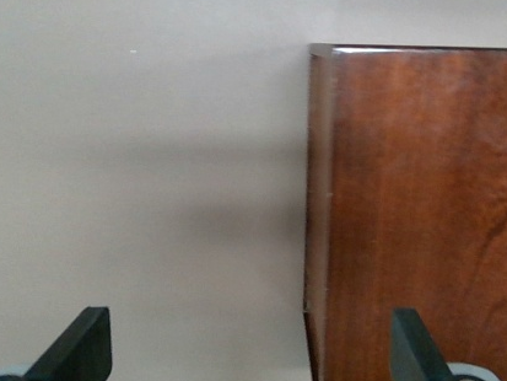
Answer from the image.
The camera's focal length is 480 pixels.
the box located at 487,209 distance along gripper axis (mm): 206
